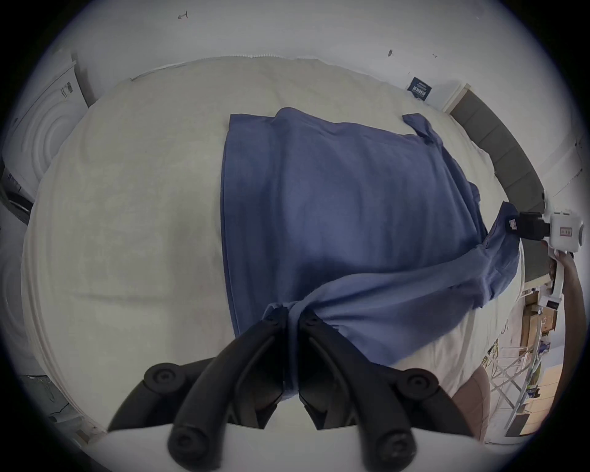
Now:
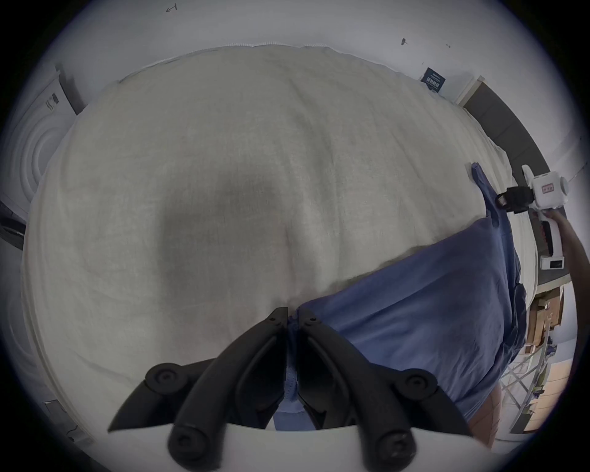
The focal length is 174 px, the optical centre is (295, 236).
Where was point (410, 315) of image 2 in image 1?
[355, 255]
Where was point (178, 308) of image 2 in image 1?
[177, 235]
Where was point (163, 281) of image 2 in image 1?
[170, 217]
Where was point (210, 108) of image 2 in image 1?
[213, 110]
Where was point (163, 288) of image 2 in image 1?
[169, 222]
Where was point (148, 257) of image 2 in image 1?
[161, 203]
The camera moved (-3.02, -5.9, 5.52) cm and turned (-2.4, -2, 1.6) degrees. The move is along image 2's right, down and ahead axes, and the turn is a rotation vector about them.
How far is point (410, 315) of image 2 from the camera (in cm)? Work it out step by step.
In image 1: (355, 255)
Lens distortion: too large to triangulate
Depth ≈ 12.2 cm
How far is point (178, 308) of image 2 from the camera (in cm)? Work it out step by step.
In image 1: (177, 235)
Lens distortion: too large to triangulate
Depth ≈ 10.4 cm
